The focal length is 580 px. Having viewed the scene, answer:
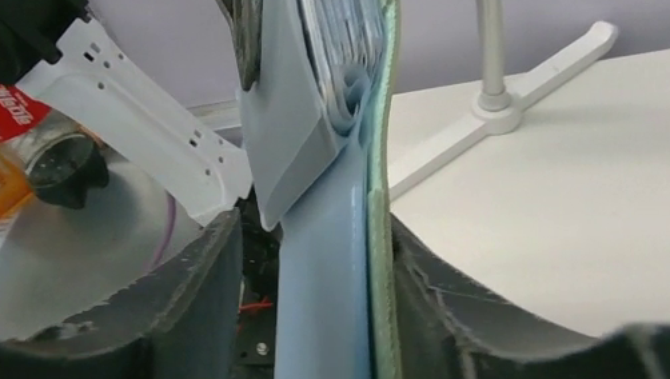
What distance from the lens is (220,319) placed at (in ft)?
0.353

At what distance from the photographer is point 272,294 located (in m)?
0.578

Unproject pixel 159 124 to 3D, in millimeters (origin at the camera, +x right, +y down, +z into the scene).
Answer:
(-139, -51, 447)

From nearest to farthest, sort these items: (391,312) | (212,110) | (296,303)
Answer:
(391,312) → (296,303) → (212,110)

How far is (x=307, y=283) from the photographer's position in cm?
14.8

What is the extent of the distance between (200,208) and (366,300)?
1.312ft

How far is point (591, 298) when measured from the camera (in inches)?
20.60

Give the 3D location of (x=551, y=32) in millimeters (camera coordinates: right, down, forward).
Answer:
(275, -200, 733)

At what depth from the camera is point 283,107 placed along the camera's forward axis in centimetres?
14.8

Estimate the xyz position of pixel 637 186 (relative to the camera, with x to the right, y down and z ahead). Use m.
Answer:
(0.299, -0.004, 0.583)

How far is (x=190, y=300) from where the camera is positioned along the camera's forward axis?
0.286 ft

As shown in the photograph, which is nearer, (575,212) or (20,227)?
(575,212)

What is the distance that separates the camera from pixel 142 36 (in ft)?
2.555

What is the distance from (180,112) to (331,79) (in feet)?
1.205

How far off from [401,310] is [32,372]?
0.219 ft

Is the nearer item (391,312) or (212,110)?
(391,312)

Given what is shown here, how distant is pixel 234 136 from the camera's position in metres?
0.806

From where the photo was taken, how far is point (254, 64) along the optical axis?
162 mm

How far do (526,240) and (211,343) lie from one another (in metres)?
0.522

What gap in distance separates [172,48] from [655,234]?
0.626 m

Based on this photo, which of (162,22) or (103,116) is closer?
(103,116)

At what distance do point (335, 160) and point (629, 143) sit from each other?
0.576 metres

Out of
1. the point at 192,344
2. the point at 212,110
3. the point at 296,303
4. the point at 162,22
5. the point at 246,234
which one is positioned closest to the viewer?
the point at 192,344
